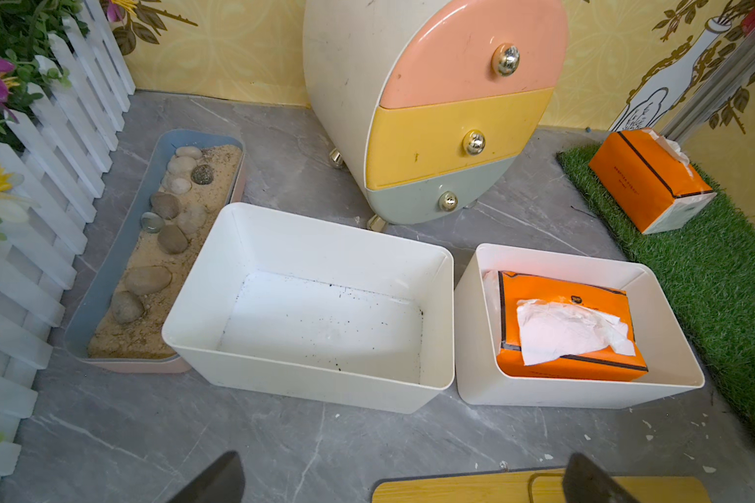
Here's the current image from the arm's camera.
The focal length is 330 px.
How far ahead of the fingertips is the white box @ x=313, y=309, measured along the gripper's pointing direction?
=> ~245 mm
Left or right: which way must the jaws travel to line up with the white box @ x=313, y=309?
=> Left
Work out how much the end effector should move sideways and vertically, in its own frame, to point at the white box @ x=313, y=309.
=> 93 mm left and 95 mm down
